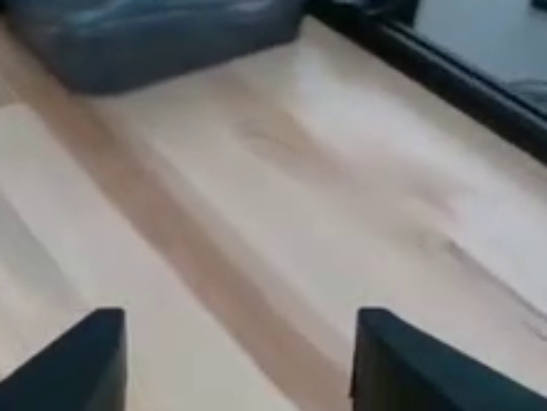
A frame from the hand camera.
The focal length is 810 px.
From the camera's point of view, is point column 336, row 359 more than 500 millimeters away? Format: JSON Answer: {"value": false}
For my depth test, please say which of point column 336, row 272 and point column 510, row 113 is the farther object. Format: JSON Answer: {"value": "point column 510, row 113"}
Find how much deeper point column 257, row 143 is than point column 28, row 277 in this image. Give it in millimeters. Format: JSON Answer: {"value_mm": 104}
how far is it point column 123, row 56 to point column 28, row 277
Give it in millimeters. Format: JSON Answer: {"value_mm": 167}
Which is closer to the camera if you compare point column 123, row 56 and point column 374, row 257? Format: JSON Answer: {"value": "point column 374, row 257"}
